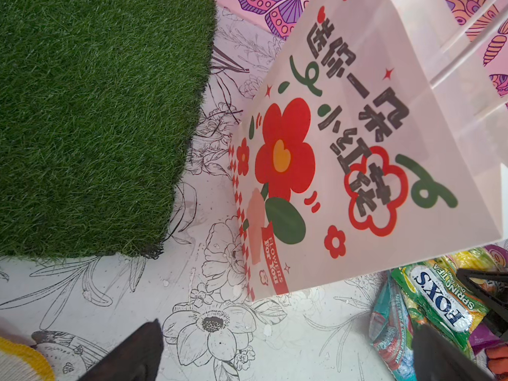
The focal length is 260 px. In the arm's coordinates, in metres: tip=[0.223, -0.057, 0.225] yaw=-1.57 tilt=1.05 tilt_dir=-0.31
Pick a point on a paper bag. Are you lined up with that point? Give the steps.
Paper bag: pixel (377, 179)
Where the gripper would land, going straight down: (188, 341)
Error right in the image: about 0.060 m
Error up in the image: about 0.079 m
Image right, in the arm's axes = (cos(yaw), sin(yaw)) = (cos(-1.57), sin(-1.57)) = (0.001, -1.000)
Image up, in the arm's axes = (-sin(yaw), cos(yaw)) = (1.000, 0.001)
Move = error right * image right + error up * image up = 0.060 * (0.001, -1.000) + 0.079 * (1.000, 0.001) = (0.079, -0.060) m
Goal = tip + move = (0.223, -0.057) + (0.079, -0.060) = (0.302, -0.117) m
Length of the move = sqrt(0.079^2 + (-0.060)^2) = 0.099 m
Lined up (within 0.02 m)? 0.099 >= 0.02, so no
